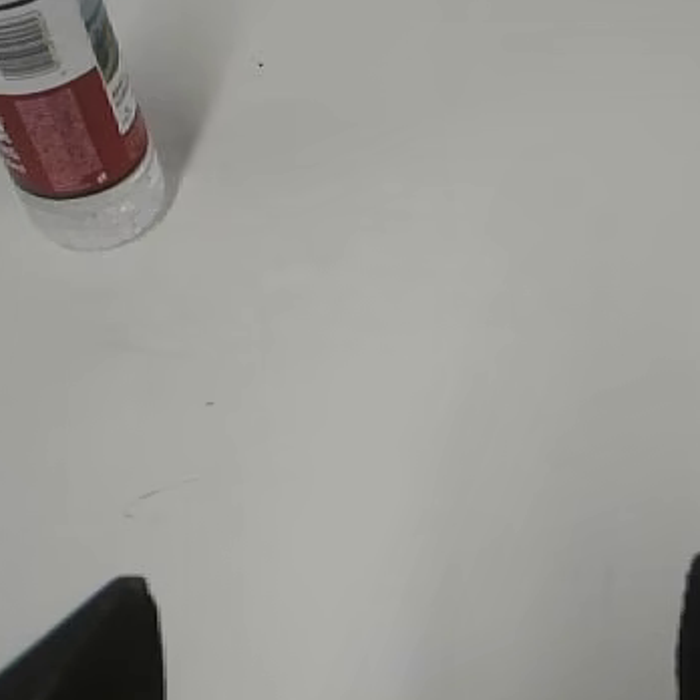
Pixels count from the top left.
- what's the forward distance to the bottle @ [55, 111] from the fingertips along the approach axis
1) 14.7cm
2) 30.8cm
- 2
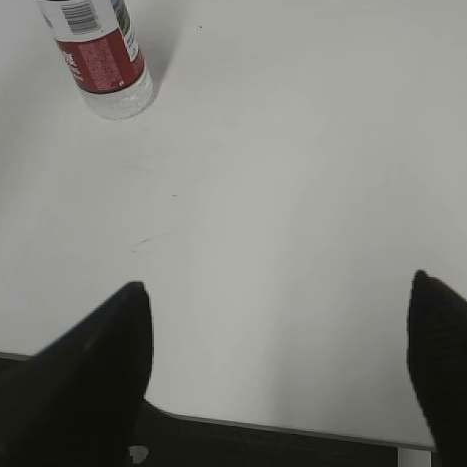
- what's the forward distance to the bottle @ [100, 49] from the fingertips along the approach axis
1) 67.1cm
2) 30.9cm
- 2
